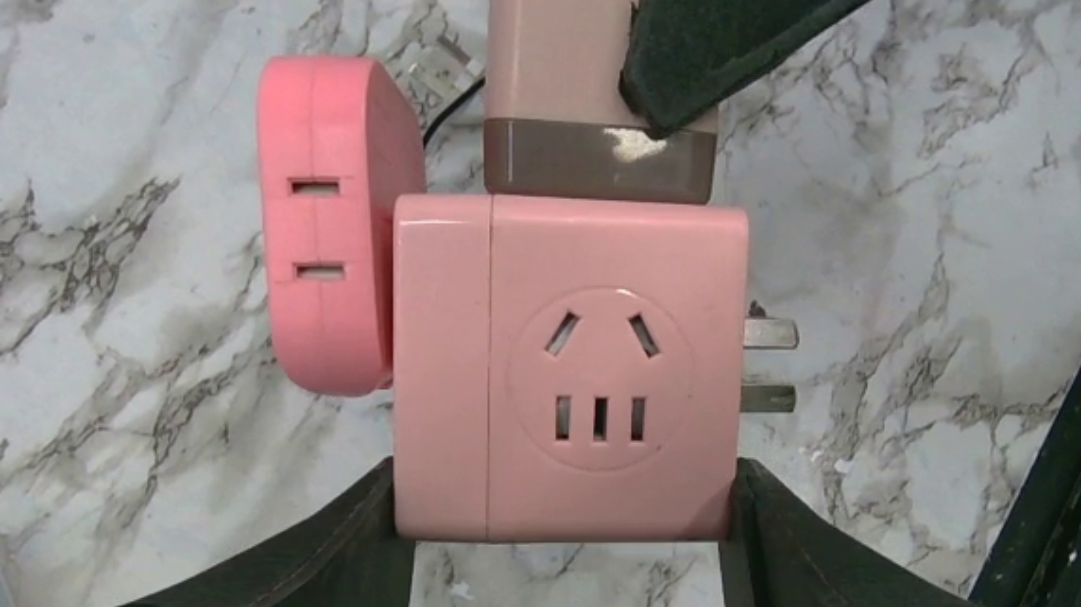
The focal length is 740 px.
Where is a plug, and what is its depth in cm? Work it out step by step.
Location: (573, 331)
Endpoints: (396, 367), (742, 370)
Span in the image = √((742 - 396)² + (370 - 367)²) = 346 px
Physical span ≈ 5.7 cm
Distance from the camera = focal length · physical span / span in the image = 740 · 5.7 / 346 = 12.2 cm
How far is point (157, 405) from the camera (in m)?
0.29
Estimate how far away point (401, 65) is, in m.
0.34
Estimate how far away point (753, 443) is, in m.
0.32
